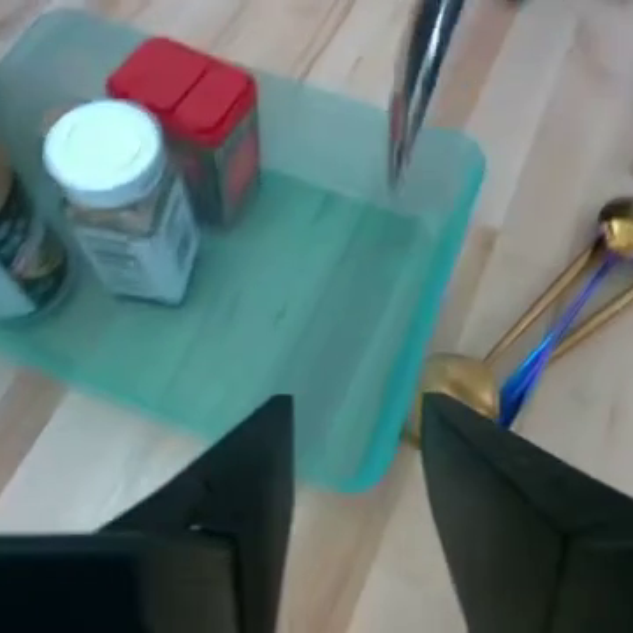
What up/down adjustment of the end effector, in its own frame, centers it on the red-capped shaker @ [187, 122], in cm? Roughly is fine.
Up: 5 cm
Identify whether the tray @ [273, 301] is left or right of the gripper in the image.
Left
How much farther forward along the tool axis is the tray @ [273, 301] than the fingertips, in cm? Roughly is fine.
21 cm
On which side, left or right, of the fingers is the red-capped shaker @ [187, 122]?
Left
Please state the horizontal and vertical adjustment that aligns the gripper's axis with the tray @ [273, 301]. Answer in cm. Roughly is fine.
Left: 3 cm / down: 4 cm
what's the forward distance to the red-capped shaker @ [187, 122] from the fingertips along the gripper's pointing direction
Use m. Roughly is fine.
0.18 m
